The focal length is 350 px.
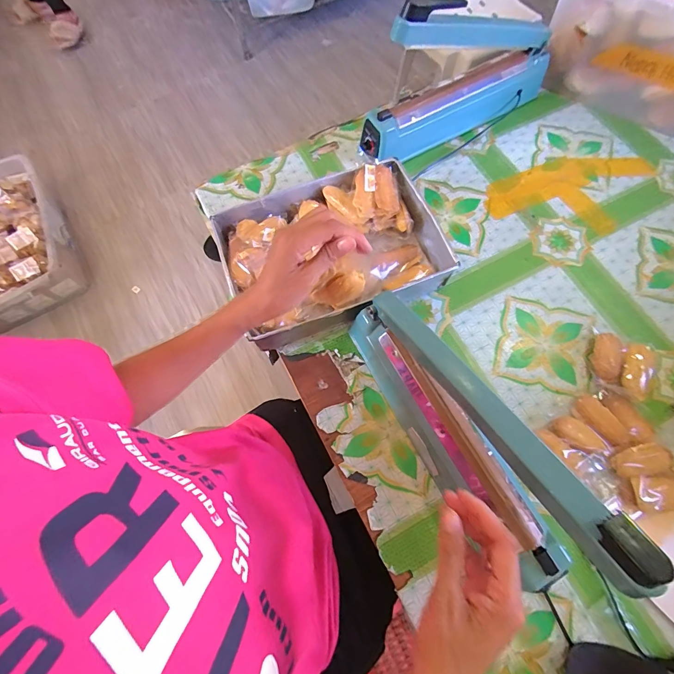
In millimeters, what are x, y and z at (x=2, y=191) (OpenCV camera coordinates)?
(-1254, -547, 1312)

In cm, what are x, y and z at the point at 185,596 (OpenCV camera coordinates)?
(-9.2, 15.8, 21.3)

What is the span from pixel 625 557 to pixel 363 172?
1.914 feet

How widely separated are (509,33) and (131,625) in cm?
85.5

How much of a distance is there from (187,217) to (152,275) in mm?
288

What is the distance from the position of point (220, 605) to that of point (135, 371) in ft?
0.786

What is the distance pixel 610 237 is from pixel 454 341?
35.2cm

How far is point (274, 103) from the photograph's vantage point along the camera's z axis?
1.831m

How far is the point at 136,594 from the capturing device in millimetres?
188

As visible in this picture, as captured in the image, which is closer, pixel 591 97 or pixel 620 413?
pixel 620 413

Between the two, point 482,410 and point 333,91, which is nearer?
point 482,410

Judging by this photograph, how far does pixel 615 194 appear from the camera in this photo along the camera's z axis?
0.657m

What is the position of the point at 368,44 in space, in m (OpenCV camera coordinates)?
(0.150, -1.382, 1.655)

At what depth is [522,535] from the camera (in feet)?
1.285

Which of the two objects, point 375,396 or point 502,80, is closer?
point 375,396

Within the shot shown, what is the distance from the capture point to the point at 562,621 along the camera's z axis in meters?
0.434

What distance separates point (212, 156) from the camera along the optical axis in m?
1.834

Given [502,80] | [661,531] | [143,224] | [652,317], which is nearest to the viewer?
[661,531]

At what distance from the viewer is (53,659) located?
0.147 m

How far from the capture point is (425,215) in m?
0.596

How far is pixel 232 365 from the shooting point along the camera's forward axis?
118.1 centimetres

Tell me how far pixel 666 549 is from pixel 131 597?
2.029ft

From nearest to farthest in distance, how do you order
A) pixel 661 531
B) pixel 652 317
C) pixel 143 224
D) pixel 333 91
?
pixel 661 531 → pixel 652 317 → pixel 143 224 → pixel 333 91
